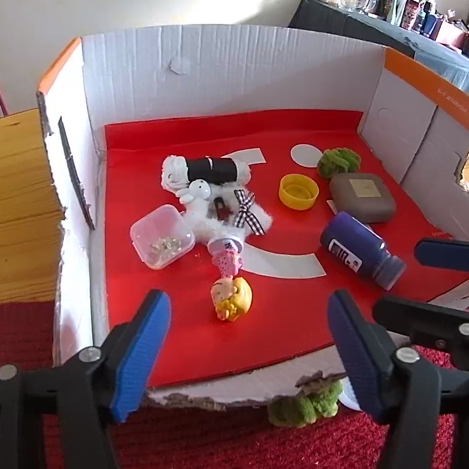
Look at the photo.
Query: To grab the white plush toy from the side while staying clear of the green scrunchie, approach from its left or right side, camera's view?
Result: Left.
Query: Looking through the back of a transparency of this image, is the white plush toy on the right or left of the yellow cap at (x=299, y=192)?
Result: Right.
